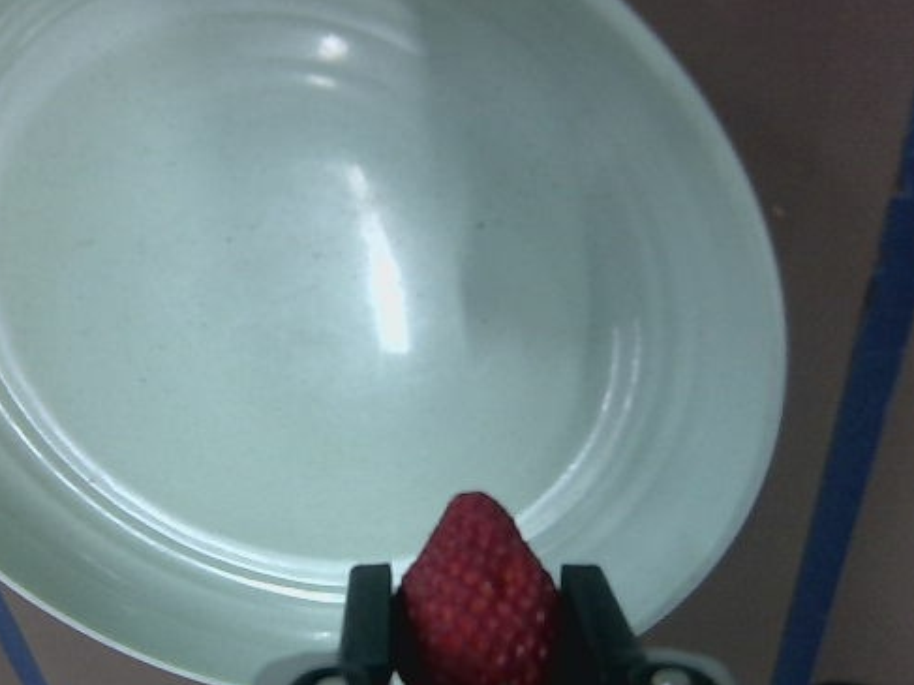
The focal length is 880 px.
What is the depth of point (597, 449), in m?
0.191
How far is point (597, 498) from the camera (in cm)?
19.6
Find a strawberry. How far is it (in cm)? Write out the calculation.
Location: (479, 599)
Edge pixels: (400, 611), (558, 611)
Span in the image = 558 - 400 = 158 px
Actual span ~ 2.5 cm
Depth = focal length * actual span / span in the image = 880 * 2.5 / 158 = 13.9 cm
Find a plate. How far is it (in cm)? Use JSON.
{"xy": [211, 259], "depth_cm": 18.2}
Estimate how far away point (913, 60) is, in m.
0.145
